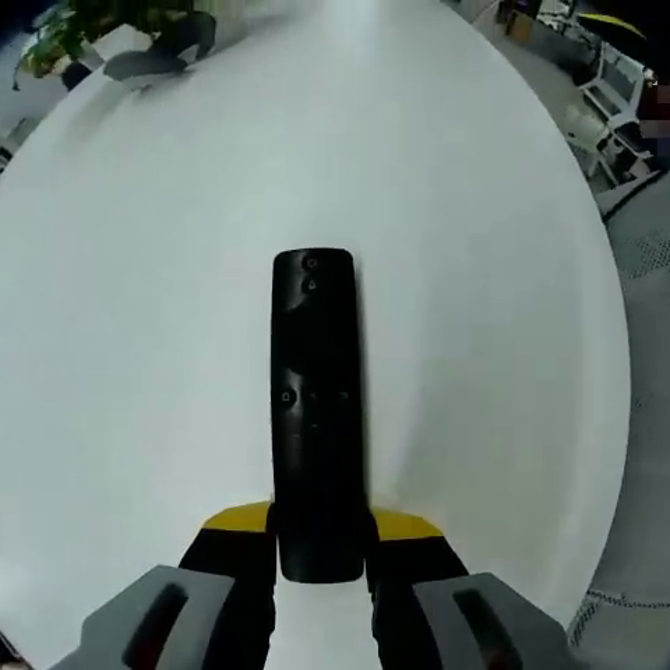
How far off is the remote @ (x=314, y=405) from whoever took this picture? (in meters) 0.111
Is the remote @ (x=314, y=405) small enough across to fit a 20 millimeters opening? Nope.
